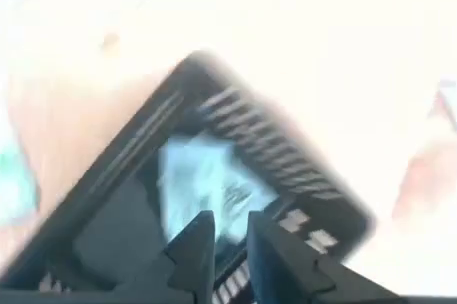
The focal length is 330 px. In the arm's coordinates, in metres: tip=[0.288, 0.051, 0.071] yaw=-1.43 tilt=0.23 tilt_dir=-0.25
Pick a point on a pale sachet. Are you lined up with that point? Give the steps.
Pale sachet: pixel (199, 189)
Spot straight below the gripper: (204, 185)
Offset right in the image ≈ -0.003 m
Offset up in the image ≈ -0.002 m
Image right, in the arm's axes = (cos(yaw), sin(yaw)) = (cos(-1.43), sin(-1.43)) = (0.140, -0.990)
Image up, in the arm's axes = (-sin(yaw), cos(yaw)) = (0.990, 0.140)
Move = offset right · image right + offset up · image up = -0.003 · (0.140, -0.990) + (-0.002) · (0.990, 0.140) = (-0.002, 0.003) m
Goal = tip + move = (0.288, 0.051) + (-0.002, 0.003) = (0.286, 0.054) m
Distance to move = √((-0.002)² + 0.003²) = 0.004 m
Lined up (within 0.02 m)? 0.004 < 0.02, so yes
